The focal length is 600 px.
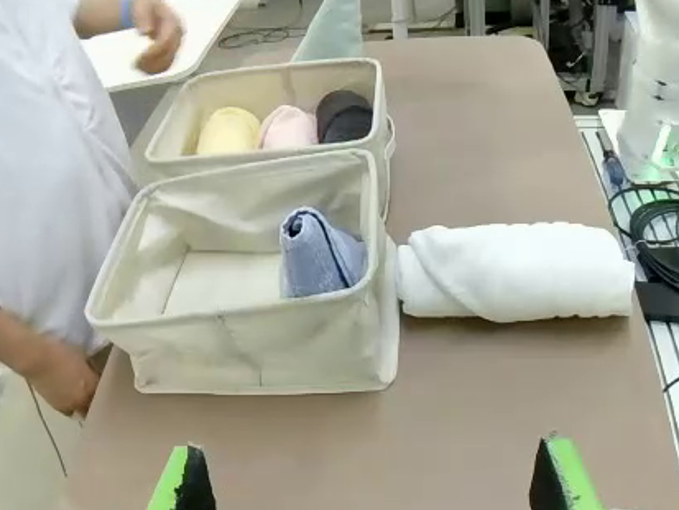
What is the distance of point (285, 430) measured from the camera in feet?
1.804

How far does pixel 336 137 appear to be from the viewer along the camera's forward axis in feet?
2.439

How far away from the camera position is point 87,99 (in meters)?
0.737

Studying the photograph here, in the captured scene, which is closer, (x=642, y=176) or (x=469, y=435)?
(x=469, y=435)

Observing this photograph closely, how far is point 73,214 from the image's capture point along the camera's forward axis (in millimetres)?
733

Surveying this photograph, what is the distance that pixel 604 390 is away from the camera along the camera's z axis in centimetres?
52.9

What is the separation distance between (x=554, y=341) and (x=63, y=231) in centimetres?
61.0

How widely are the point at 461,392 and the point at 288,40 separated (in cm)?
348.3

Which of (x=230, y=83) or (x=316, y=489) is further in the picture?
(x=230, y=83)

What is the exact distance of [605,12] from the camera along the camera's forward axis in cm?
220.6

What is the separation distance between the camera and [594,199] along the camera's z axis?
72.4 cm

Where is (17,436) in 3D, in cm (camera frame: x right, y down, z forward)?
(-104.1, 56.5, 165.5)

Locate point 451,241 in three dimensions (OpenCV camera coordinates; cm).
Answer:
(11.0, -1.4, 57.8)

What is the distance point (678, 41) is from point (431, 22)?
2839 mm

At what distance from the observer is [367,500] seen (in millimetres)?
488

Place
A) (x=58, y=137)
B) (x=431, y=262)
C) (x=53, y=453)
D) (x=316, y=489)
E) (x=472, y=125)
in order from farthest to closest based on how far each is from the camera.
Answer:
(x=53, y=453) → (x=472, y=125) → (x=58, y=137) → (x=431, y=262) → (x=316, y=489)

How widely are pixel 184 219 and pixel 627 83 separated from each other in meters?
2.192

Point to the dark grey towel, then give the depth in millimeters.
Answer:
[344,117], 765 millimeters
